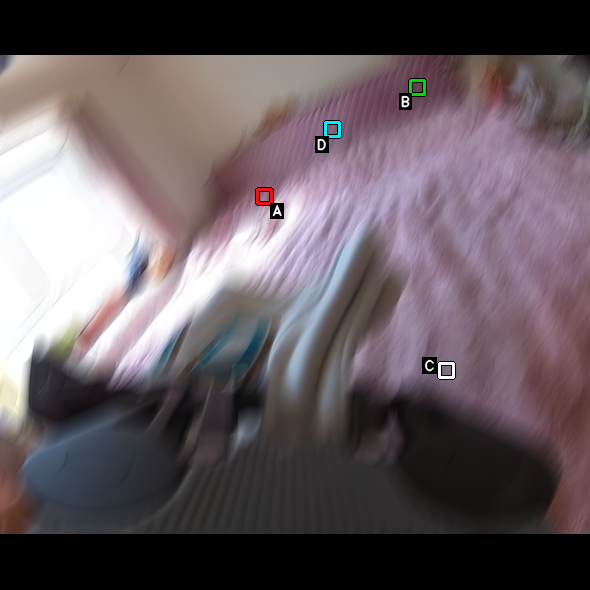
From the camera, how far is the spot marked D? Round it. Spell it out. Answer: One hundred fifty-four centimetres
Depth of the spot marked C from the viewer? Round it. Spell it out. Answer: Twenty-eight centimetres
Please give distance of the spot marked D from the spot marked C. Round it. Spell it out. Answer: One hundred seventy-five centimetres
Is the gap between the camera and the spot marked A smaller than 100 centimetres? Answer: Nope
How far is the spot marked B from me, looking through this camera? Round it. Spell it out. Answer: One hundred fifteen centimetres
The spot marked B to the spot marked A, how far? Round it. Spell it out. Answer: One hundred twenty-five centimetres
